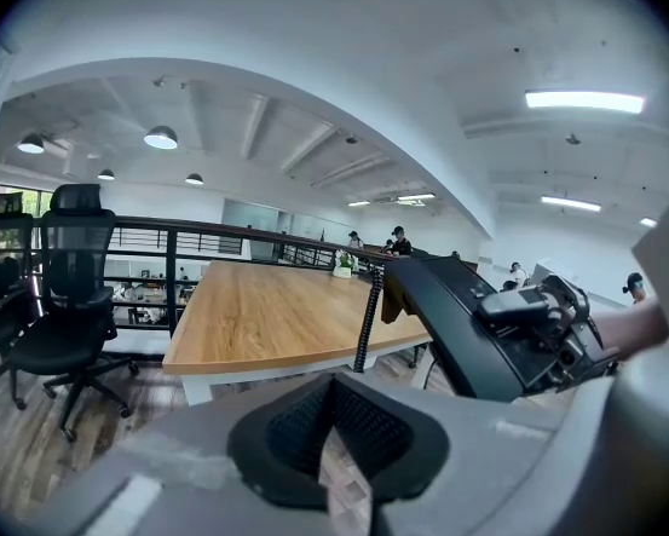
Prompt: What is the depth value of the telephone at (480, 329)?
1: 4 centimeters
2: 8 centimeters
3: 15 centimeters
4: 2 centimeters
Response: 3

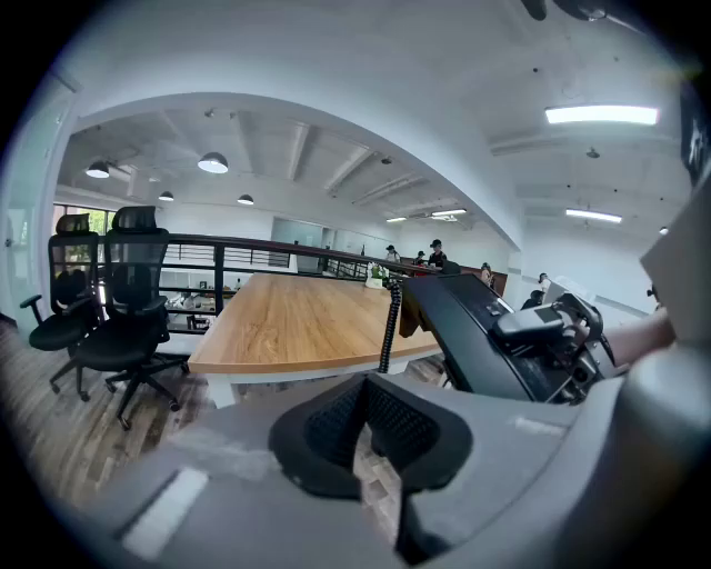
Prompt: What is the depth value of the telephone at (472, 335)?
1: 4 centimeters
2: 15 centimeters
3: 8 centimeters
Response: 2

